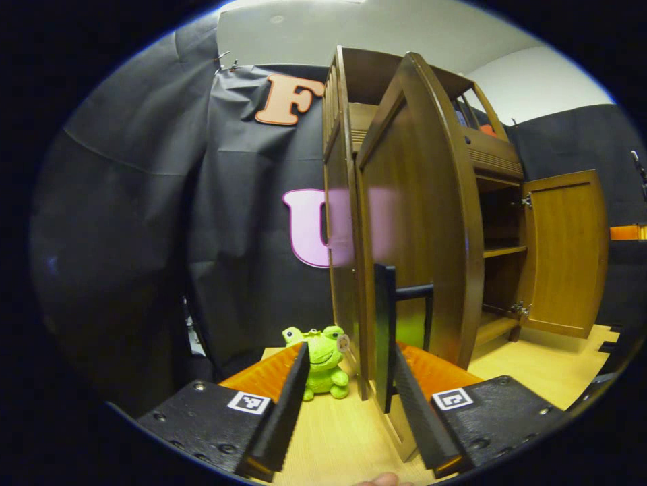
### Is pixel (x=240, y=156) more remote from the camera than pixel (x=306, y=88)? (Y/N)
N.

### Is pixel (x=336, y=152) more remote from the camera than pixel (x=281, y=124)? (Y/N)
N.

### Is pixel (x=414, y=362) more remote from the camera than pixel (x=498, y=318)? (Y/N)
N.

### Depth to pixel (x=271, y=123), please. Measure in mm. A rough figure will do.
~641 millimeters.

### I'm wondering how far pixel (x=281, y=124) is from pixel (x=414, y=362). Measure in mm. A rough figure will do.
~819 millimeters.

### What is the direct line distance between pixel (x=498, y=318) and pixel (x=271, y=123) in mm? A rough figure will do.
~1130 millimeters.

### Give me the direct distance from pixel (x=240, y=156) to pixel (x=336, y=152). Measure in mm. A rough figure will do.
~319 millimeters.

